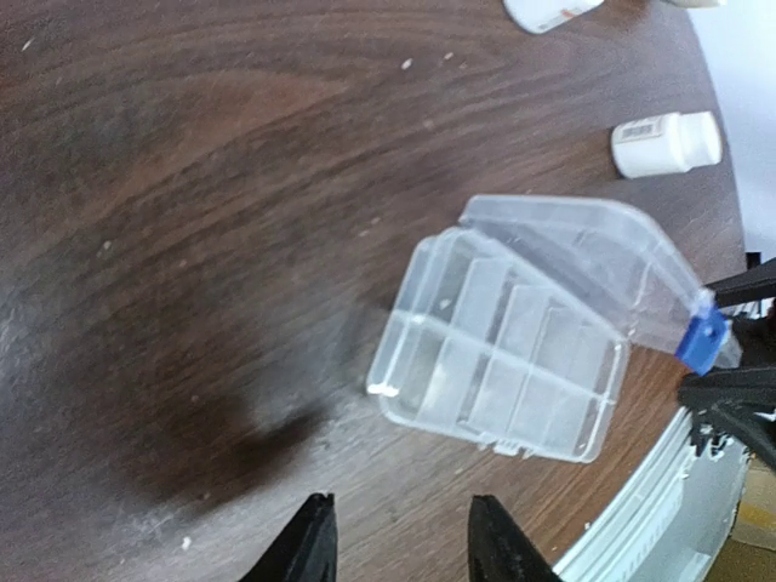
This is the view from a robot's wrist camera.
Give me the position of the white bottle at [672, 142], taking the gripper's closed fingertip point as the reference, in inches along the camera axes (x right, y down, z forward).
(5.5, -5.4, 3.0)

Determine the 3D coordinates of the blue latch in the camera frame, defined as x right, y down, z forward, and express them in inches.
(3.5, 0.3, 3.8)

